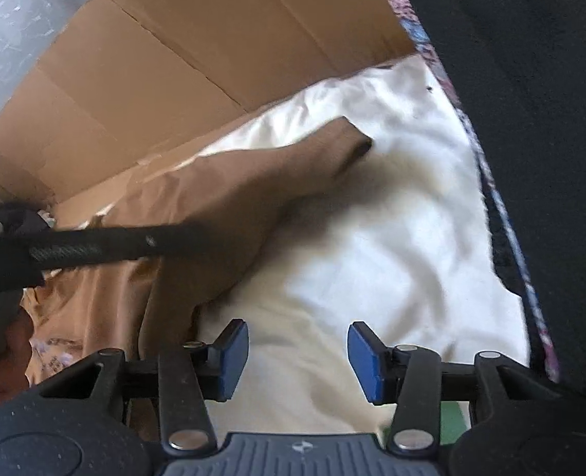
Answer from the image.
camera-to-surface at (115,69) distance (centimetres): 36
camera depth of the white sheet @ (386,240) (centimetres): 20
estimated 3D distance, the white sheet @ (386,240) to the surface at (519,386) (centimetres): 13
the surface at (569,134)–the surface at (115,69) distance (centimetres): 42
depth of the surface at (569,134) (centimetres): 8
the surface at (448,181) vs the surface at (492,57) closest: surface at (492,57)
